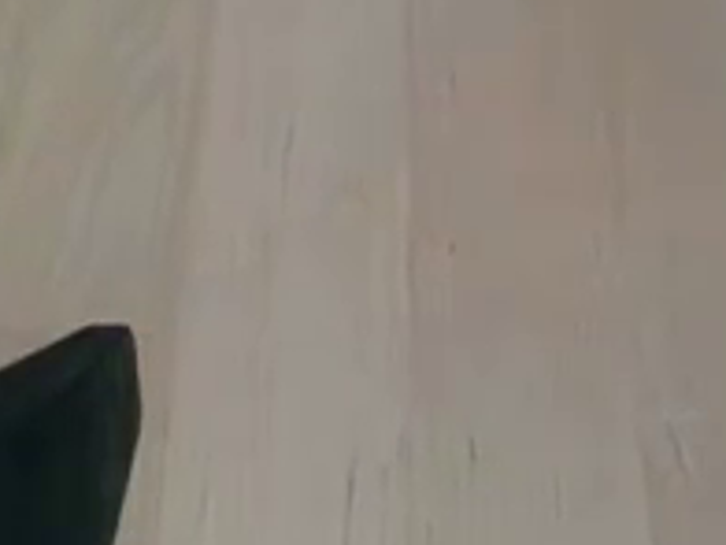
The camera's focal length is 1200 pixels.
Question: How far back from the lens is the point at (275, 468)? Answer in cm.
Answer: ~24.0 centimetres

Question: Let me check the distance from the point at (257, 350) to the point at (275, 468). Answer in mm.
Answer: ~26 millimetres

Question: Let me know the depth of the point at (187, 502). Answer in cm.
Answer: ~23.6 centimetres

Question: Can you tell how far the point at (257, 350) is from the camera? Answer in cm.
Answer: ~25.2 centimetres

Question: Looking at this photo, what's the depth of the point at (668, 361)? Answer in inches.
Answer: ~10.0 inches

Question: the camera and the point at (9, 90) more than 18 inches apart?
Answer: no

